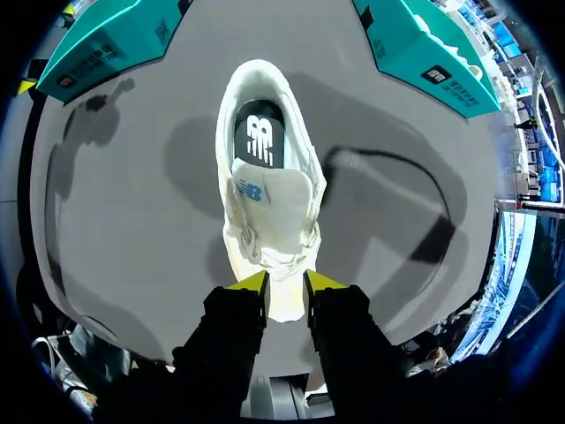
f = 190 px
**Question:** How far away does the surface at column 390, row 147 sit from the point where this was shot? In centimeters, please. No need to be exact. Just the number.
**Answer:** 27

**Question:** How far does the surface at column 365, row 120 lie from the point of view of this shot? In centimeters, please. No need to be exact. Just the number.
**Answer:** 26

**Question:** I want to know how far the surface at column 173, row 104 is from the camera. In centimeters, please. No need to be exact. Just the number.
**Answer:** 21

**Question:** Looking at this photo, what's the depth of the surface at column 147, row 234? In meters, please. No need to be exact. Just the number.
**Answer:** 0.22

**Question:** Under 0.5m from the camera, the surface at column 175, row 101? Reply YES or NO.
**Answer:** YES

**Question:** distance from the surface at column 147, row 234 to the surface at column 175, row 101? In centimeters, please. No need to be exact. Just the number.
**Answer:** 20

